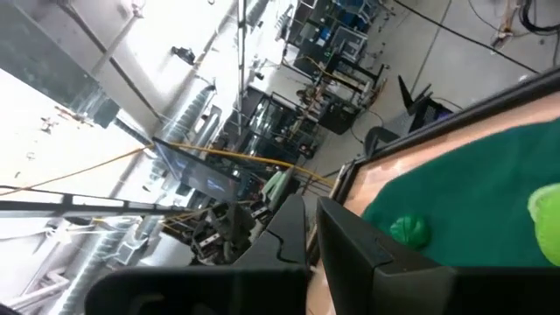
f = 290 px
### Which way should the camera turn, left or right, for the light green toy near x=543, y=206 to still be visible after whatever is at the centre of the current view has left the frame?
right

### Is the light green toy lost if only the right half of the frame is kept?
no

